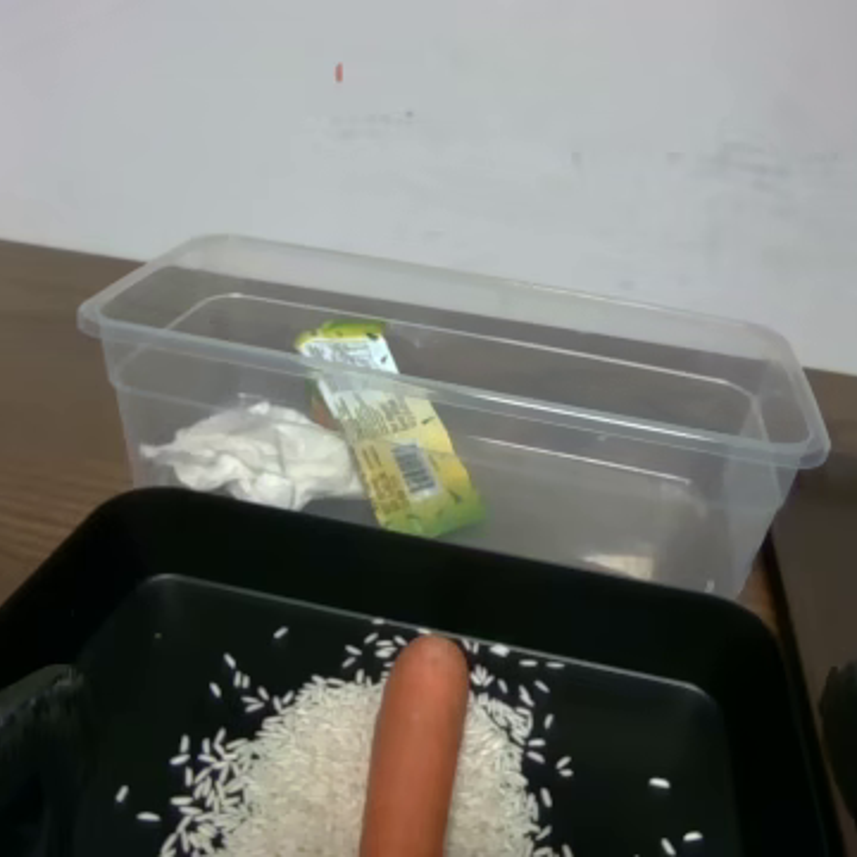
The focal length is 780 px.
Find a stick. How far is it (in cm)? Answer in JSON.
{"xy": [417, 751], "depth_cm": 24.2}
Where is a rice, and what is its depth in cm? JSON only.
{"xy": [301, 762], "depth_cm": 26.4}
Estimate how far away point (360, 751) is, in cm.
26.9
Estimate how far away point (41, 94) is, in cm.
59.5
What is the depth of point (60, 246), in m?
0.66
